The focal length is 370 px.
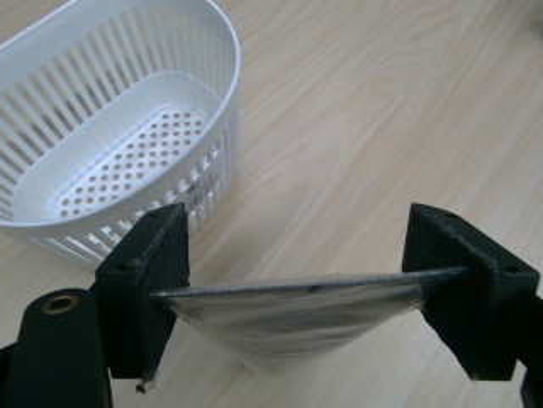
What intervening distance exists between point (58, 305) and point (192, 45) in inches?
8.15

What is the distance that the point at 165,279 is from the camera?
0.279 ft

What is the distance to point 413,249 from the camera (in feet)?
0.350

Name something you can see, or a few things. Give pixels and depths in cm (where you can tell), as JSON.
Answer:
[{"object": "silvery grey foil pouch", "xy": [296, 315]}, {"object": "basket", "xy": [75, 128], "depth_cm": 24.2}]

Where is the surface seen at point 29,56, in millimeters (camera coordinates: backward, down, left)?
(-191, -78, 128)

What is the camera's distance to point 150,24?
0.229 metres

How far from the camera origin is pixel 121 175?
26.3 centimetres

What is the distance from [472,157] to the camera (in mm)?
287

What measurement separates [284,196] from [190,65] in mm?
112

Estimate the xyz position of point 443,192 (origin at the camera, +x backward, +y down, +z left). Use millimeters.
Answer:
(-273, -8, -127)

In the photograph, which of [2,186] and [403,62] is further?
[403,62]

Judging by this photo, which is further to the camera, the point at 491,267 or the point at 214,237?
the point at 214,237

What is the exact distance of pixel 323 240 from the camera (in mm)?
254

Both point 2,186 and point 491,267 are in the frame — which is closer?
point 491,267

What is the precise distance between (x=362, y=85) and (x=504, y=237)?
0.159 metres

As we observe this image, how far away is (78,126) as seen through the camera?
243mm

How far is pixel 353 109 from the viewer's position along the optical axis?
301 millimetres

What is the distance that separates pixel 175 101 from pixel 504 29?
0.313m
